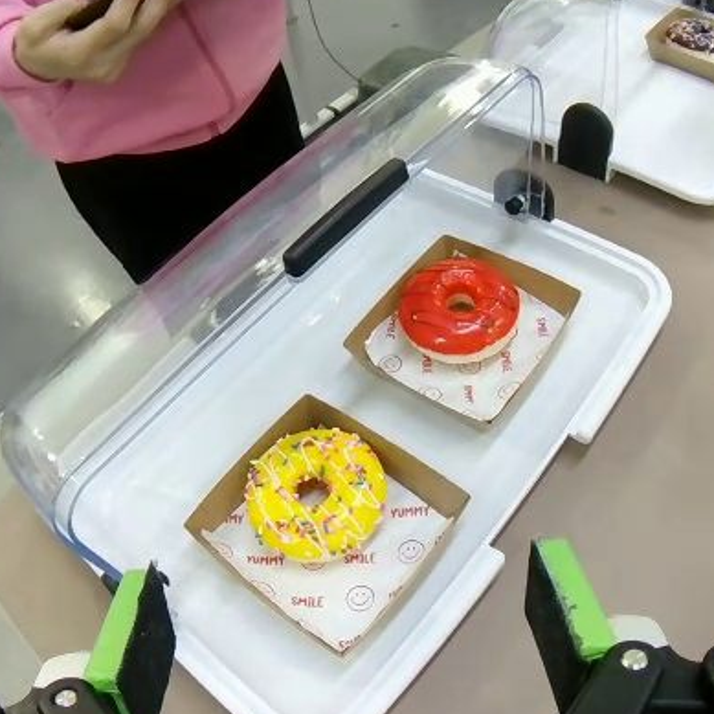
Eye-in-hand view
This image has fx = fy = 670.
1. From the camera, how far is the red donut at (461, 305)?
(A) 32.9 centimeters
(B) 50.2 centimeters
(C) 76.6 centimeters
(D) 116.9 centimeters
(B) 50.2 centimeters
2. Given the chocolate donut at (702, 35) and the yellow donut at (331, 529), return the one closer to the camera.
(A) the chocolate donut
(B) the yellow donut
(B) the yellow donut
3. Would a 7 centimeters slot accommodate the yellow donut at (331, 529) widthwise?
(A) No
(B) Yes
(A) No
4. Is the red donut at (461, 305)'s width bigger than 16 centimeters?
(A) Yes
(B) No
(B) No
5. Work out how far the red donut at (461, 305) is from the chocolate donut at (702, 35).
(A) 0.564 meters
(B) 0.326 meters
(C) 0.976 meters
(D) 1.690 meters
(A) 0.564 meters
